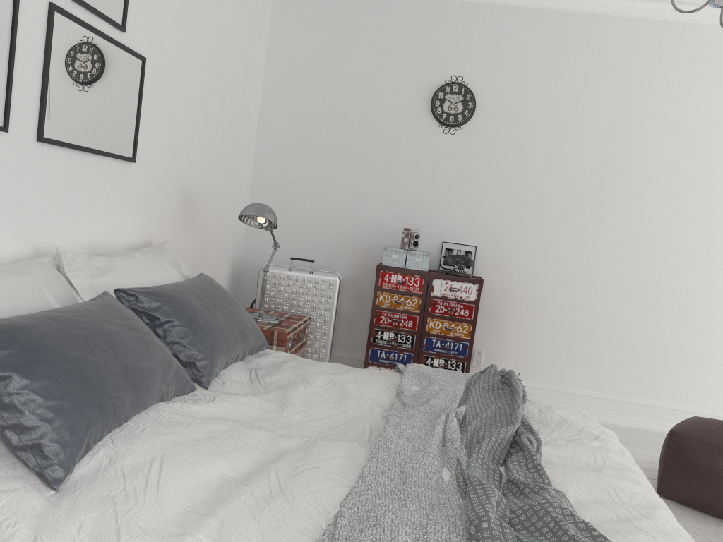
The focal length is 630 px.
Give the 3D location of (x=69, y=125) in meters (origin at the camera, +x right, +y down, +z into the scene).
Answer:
(-1.12, -0.56, 2.40)

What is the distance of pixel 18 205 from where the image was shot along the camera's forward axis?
2189 mm

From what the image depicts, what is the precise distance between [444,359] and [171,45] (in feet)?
8.75

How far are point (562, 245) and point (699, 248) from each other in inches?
37.2

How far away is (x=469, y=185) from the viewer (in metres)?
4.61

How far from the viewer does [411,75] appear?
461 centimetres

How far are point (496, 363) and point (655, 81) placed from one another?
2301mm

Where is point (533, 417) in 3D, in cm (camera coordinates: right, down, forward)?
(72, 61, 261)

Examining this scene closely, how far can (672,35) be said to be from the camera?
14.4 ft

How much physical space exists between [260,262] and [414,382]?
93.7 inches

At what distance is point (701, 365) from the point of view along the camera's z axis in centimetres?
450

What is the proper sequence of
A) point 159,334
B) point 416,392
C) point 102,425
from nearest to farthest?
point 102,425 → point 159,334 → point 416,392

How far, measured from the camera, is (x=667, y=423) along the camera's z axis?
14.9 feet

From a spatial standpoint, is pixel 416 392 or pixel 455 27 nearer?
pixel 416 392

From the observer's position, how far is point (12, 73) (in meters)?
2.04

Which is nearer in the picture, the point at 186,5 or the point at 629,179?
the point at 186,5

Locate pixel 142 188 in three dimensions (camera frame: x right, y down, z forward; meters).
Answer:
(-1.08, -0.40, 3.07)

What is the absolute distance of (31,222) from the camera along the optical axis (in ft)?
7.45

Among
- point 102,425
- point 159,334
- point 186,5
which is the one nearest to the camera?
point 102,425

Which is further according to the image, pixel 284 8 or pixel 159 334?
pixel 284 8

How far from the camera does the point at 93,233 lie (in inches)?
106

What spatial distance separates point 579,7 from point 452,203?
1625 mm

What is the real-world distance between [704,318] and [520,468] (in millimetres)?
3298
